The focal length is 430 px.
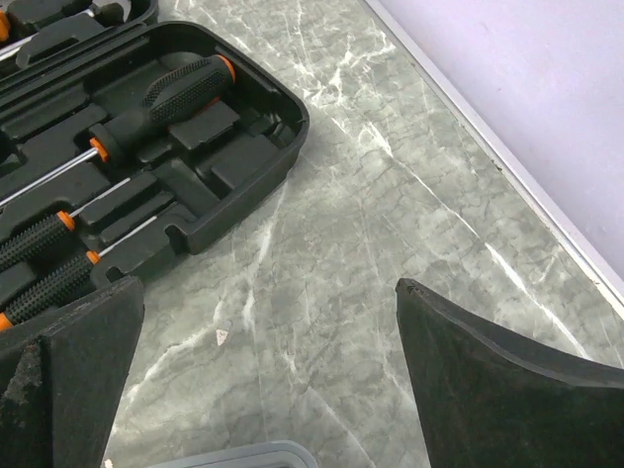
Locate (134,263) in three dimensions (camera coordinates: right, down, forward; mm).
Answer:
(-81, 14, 191)

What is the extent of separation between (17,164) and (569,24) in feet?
1.084

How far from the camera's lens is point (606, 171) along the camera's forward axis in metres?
0.264

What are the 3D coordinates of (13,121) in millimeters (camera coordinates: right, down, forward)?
(-176, -66, 239)

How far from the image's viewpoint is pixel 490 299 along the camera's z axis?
23.4 cm

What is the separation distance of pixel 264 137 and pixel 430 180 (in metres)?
0.107

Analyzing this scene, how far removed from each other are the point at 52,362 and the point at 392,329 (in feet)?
0.540

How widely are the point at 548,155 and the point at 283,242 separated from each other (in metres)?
0.192

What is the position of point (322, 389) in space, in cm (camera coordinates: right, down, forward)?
(0.5, 7.3, 20.3)

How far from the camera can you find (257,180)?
228 millimetres

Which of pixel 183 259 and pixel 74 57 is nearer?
pixel 183 259

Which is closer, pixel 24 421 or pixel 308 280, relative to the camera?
pixel 24 421

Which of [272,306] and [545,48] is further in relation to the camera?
[545,48]

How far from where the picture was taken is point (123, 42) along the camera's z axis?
0.273 meters

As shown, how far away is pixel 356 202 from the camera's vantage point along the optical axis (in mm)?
259

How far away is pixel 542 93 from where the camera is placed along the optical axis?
28.7 centimetres

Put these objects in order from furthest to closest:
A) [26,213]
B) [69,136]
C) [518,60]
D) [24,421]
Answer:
1. [518,60]
2. [69,136]
3. [26,213]
4. [24,421]

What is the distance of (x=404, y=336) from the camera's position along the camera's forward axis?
0.140 meters

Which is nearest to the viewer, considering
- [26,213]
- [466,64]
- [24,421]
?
[24,421]

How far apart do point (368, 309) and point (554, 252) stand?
0.116 m

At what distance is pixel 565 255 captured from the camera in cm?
25.2

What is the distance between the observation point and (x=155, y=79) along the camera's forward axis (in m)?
0.276

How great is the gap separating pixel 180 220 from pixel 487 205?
0.180m
